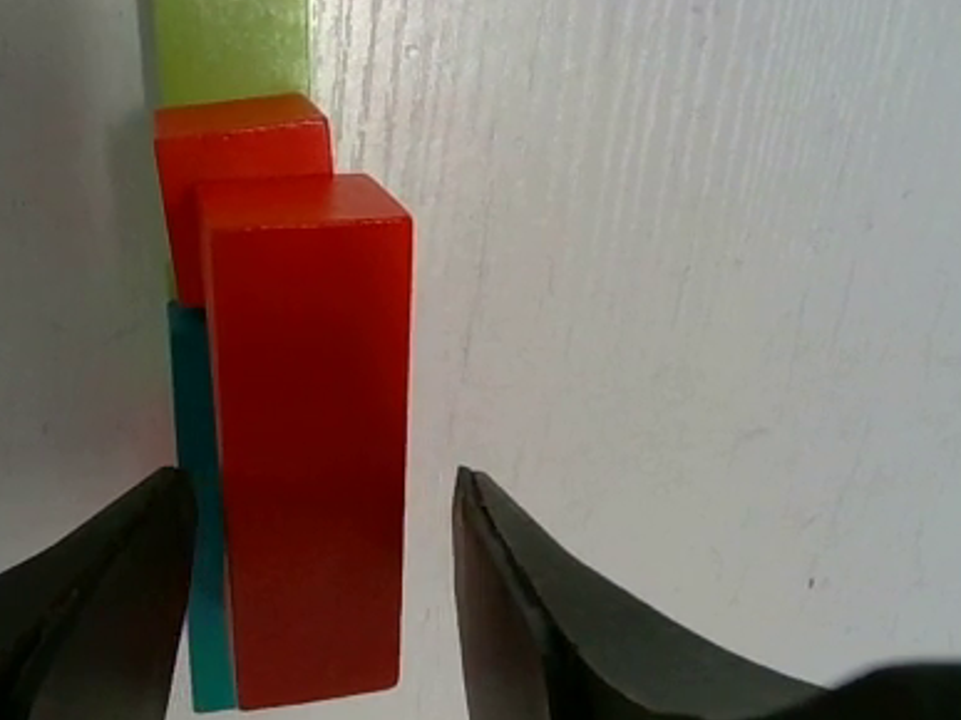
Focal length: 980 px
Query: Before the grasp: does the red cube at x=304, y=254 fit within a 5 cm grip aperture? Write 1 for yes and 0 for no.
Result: 1
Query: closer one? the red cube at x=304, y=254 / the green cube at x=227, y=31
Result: the red cube
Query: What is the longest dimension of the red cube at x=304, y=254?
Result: 7.7 cm
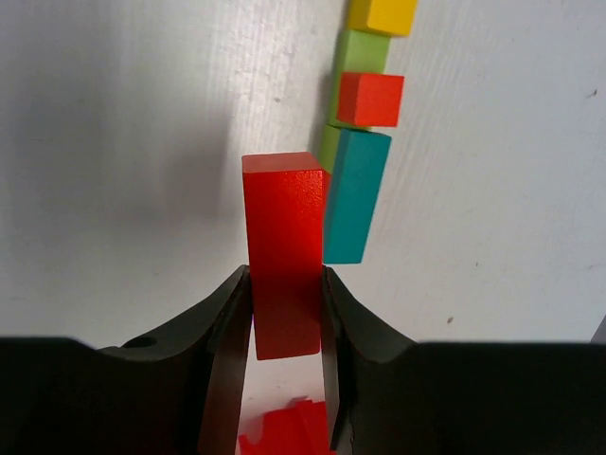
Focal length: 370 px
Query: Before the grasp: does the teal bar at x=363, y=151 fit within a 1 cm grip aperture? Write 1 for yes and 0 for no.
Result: 0
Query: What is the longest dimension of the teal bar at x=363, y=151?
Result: 7.4 cm
